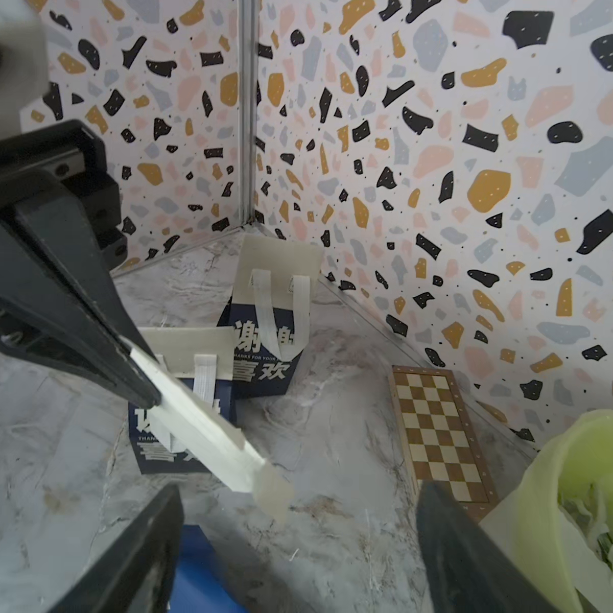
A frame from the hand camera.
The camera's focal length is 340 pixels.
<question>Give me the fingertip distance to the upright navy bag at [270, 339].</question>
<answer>41.8 cm in a straight line.</answer>
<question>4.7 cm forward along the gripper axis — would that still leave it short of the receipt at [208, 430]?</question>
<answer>no</answer>
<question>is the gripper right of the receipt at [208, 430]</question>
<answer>yes</answer>
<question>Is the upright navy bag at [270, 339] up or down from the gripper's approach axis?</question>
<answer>You'd move down.</answer>
